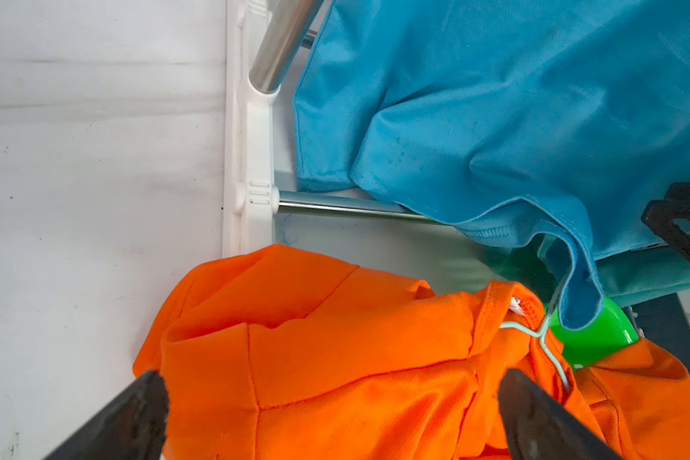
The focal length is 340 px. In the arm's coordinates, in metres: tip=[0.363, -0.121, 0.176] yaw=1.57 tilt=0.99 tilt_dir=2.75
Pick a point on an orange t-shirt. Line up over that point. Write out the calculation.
Orange t-shirt: at (353, 322)
Spot straight below the gripper: (275, 381)
Gap right in the picture ≈ 0.036 m
Gap up in the picture ≈ 0.022 m
Picture right, in the arm's axes = (cos(yaw), sin(yaw)) = (cos(1.57), sin(1.57)) = (0.001, 1.000)
Picture up, in the arm's axes = (-sin(yaw), cos(yaw)) = (-1.000, 0.001)
Move = gap right · picture right + gap up · picture up = 0.036 · (0.001, 1.000) + 0.022 · (-1.000, 0.001) = (-0.022, 0.036) m
Target = tip + move = (0.363, -0.121) + (-0.022, 0.036) = (0.341, -0.085) m
Length of the move = √((-0.022)² + 0.036²) = 0.042 m
Lined up already (within 0.02 m)? 0.042 ≥ 0.02, so no
